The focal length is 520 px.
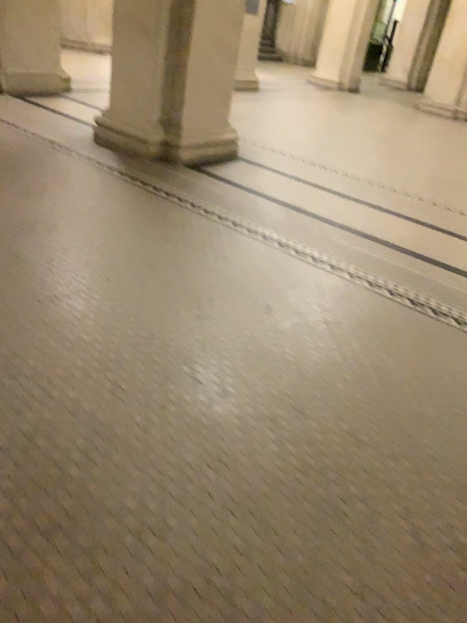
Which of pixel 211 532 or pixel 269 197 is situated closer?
pixel 211 532

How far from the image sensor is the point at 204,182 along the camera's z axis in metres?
4.14

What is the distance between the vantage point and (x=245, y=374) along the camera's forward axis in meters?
1.98

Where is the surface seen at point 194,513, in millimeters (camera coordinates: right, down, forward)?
(-104, 568, 1410)

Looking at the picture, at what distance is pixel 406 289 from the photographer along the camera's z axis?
2918 mm

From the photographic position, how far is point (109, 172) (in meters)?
3.89

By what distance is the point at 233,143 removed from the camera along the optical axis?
495 cm

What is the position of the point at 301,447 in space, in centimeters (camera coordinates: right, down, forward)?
(23, 47, 170)

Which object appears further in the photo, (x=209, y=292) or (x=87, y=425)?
(x=209, y=292)

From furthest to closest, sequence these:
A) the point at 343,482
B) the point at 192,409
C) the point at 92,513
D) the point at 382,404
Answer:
the point at 382,404
the point at 192,409
the point at 343,482
the point at 92,513

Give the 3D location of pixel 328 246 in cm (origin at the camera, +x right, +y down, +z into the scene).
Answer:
(62, -38, 334)

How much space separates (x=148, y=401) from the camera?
1.77 m

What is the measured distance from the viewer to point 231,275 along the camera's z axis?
8.86 ft

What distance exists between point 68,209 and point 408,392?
2.20 meters

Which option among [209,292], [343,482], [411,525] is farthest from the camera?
[209,292]

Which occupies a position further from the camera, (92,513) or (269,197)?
(269,197)

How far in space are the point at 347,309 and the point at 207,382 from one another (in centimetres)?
101

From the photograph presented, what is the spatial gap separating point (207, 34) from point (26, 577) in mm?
4203

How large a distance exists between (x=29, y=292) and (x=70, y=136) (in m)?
2.66

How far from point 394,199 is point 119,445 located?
3.55 meters

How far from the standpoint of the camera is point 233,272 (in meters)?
2.73

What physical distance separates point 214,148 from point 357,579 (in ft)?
13.2

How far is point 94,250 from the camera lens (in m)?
2.69
